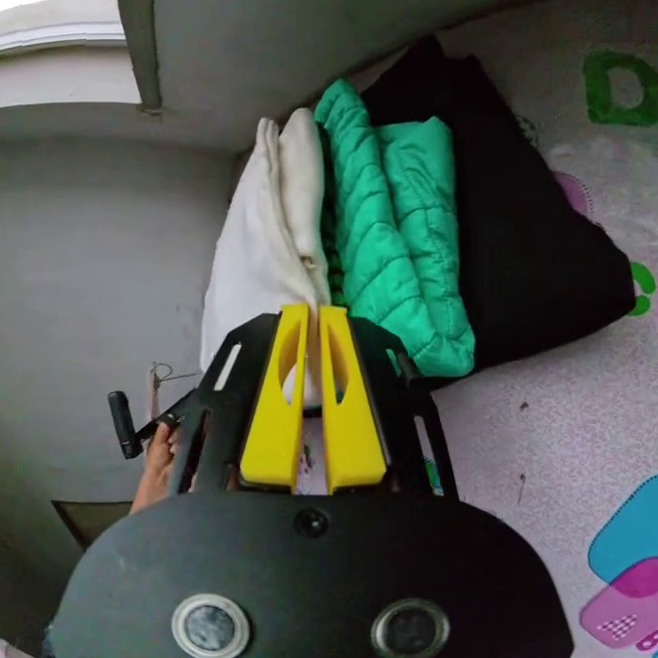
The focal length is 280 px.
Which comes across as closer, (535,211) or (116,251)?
(535,211)

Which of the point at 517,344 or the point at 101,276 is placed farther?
the point at 101,276

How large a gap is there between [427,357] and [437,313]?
0.030m

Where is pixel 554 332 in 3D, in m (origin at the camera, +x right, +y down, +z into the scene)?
(0.134, 0.005, 0.137)

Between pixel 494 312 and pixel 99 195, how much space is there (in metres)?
1.228

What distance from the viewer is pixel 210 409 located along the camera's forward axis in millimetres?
72

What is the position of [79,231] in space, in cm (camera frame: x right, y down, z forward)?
(-94.4, -34.7, 76.2)

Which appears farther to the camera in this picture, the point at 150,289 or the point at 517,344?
the point at 150,289

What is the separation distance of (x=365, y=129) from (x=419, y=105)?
0.231 feet

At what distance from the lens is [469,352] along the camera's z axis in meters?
0.153

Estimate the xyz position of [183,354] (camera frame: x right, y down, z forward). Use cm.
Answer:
(-64.8, 12.2, 115.5)

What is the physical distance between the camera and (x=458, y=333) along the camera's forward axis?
0.507ft

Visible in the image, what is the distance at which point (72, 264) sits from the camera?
30.91 inches

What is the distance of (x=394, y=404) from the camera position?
78 millimetres

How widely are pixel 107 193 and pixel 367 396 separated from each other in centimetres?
120.2

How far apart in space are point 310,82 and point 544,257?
50.0 centimetres

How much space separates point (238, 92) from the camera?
436 mm

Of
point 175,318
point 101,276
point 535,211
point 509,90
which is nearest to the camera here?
point 535,211

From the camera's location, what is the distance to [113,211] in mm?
809

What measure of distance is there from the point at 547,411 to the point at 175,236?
120.7 cm

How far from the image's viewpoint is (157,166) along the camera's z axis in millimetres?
834

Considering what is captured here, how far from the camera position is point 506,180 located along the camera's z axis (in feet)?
0.490

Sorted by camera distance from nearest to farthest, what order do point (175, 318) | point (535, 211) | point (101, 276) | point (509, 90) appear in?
point (535, 211) < point (509, 90) < point (101, 276) < point (175, 318)
